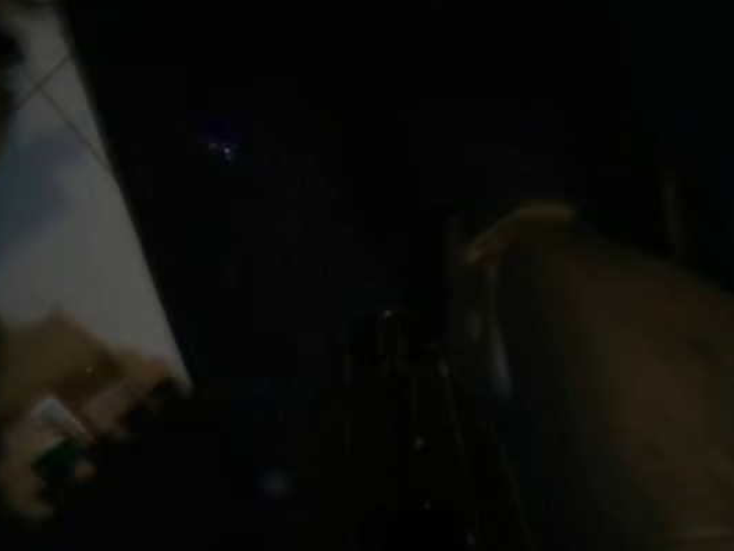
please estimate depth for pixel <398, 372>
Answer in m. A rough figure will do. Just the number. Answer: 0.09
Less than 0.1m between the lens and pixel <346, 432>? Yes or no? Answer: Yes
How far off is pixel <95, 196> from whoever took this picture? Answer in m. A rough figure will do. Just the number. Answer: 0.71
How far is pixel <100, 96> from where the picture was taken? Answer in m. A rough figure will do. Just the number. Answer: 0.67
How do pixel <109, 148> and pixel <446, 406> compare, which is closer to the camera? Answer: pixel <446, 406>
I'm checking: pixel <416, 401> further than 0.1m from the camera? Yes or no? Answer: No
